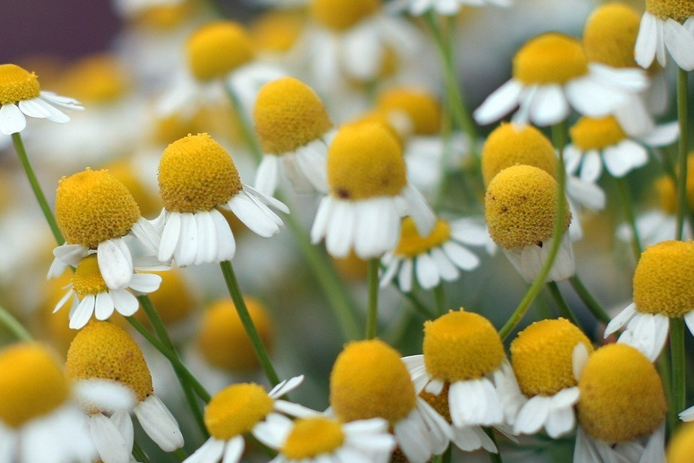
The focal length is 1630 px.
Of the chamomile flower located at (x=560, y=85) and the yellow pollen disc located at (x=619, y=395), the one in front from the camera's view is the yellow pollen disc.
